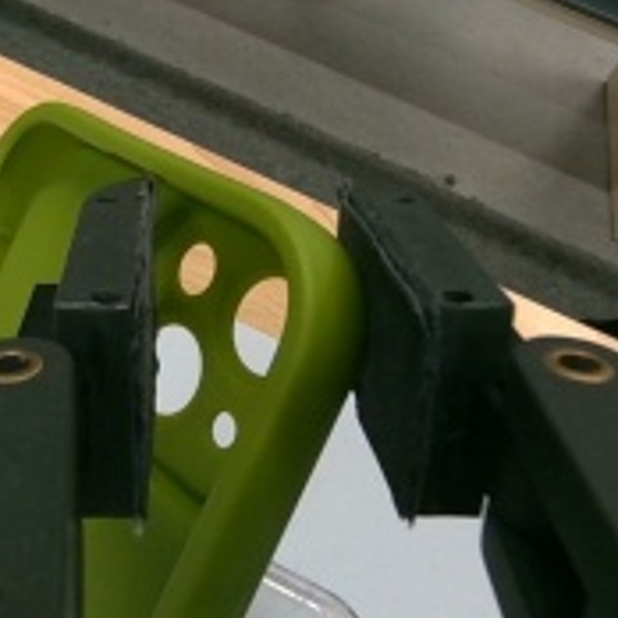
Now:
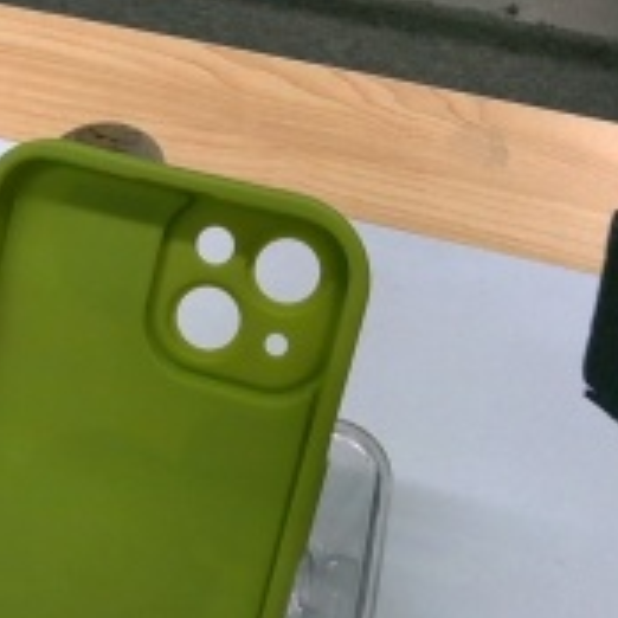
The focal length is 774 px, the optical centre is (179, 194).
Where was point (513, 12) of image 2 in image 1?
[450, 182]
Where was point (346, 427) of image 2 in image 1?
[279, 581]
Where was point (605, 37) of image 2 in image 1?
[527, 226]
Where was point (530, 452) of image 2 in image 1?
out of view
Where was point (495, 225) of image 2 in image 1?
hidden
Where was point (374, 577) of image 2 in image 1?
out of view
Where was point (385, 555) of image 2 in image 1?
out of view
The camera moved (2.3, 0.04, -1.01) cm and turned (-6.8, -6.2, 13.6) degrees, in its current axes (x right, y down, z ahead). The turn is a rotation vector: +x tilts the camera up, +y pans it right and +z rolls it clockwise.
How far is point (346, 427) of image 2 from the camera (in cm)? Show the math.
In image 1: (279, 581)
Lens distortion: small
With the camera's turn undone = (279, 581) rotated by (6.8, 6.2, -13.6) degrees = (434, 438)
Parallax in x = 434 − 346 = 88 px
Pixels from centre = 434 − 179 = 255 px
Depth = (focal length × move right − pixels from centre × move ahead) ÷ parallax = (774 × 2.3 − 255 × (-1.01)) ÷ 88 = (1780.2 − (-257.55)) ÷ 88 = 2037.75 ÷ 88 = 23.2 cm
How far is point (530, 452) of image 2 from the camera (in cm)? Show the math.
In image 1: out of view, so can't triangulate
Depth by eye ≈ 22.1 cm
